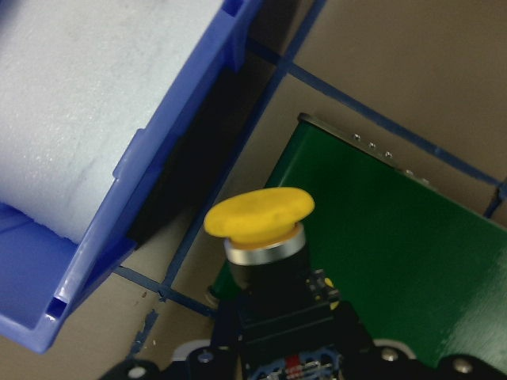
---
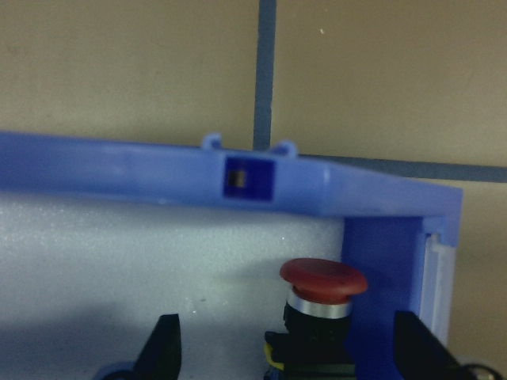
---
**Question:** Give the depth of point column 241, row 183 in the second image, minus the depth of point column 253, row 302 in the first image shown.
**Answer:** -0.057 m.

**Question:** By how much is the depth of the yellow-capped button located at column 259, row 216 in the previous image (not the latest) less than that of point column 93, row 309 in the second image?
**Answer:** 0.046 m.

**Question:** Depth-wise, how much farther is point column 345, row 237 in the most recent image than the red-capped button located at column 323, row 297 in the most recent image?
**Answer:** Around 0.032 m.

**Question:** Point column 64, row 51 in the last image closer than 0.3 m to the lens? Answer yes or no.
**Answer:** Yes.

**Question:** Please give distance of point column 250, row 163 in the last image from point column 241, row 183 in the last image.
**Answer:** Around 0.005 m.

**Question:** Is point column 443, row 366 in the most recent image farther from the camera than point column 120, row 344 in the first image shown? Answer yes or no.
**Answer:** No.

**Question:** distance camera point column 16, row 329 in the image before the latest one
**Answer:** Around 0.201 m.

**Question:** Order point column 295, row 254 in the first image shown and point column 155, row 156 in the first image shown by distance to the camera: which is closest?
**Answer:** Point column 295, row 254 in the first image shown.

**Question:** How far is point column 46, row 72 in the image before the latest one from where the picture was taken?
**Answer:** Around 0.283 m.

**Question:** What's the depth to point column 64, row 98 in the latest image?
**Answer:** Around 0.198 m.

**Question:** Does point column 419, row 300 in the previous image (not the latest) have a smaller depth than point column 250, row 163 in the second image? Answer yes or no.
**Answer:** No.

